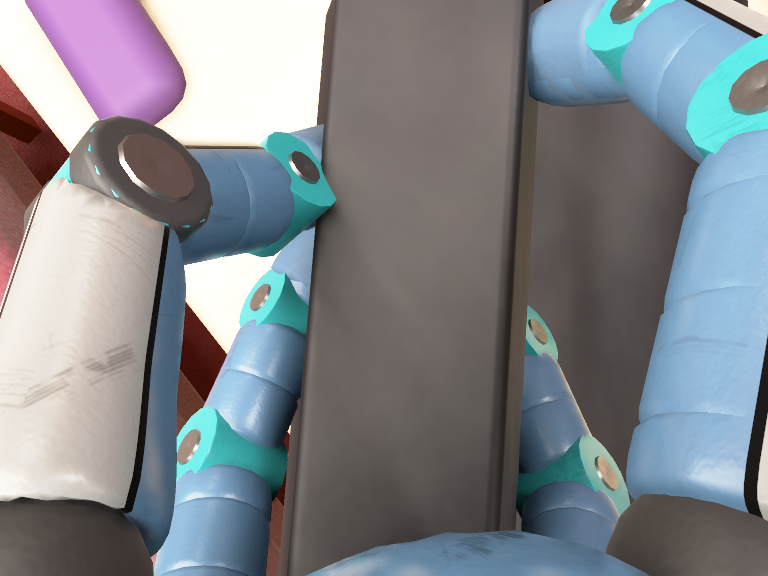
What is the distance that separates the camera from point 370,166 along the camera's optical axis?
3.89 inches

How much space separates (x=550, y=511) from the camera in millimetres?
107

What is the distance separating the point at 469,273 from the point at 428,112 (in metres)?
0.02

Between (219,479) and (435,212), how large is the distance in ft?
0.17

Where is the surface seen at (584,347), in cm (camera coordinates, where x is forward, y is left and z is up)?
(19.0, -5.7, -1.7)

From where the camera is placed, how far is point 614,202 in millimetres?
194

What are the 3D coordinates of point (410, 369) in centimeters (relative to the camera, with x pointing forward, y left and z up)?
(9.4, -0.4, -1.1)

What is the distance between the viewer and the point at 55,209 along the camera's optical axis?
6.5 cm

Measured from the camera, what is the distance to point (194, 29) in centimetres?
71.0

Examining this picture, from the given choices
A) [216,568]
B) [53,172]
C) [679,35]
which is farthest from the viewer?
[53,172]

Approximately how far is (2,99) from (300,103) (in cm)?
142.3

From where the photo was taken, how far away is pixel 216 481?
0.336 feet

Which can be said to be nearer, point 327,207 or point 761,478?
point 761,478

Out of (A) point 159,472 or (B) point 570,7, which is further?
(B) point 570,7

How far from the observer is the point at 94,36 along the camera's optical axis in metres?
0.69

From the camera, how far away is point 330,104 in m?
0.10

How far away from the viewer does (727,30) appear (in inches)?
2.70

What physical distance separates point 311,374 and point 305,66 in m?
0.63

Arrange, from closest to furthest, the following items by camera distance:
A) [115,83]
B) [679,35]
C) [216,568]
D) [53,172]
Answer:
[679,35]
[216,568]
[115,83]
[53,172]

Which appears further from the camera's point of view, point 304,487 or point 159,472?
point 304,487

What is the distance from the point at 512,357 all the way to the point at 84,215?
59 millimetres

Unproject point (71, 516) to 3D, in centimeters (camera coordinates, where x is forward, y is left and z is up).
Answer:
(4.7, 2.2, -1.6)

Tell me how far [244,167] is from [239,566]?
5.6 centimetres
